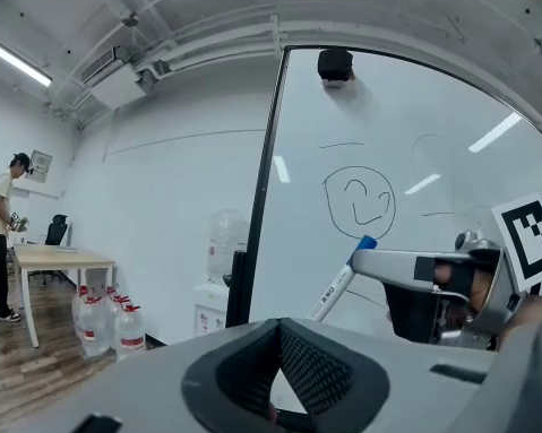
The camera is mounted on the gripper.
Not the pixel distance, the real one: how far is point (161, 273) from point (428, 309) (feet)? 5.7
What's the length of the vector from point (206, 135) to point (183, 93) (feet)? 3.2
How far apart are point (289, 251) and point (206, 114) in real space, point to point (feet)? 6.2
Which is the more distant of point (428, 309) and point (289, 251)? point (289, 251)
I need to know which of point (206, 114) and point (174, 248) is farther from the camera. point (206, 114)
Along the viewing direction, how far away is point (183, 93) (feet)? 6.0
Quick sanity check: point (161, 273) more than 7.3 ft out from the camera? nope
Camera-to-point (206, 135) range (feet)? 5.1
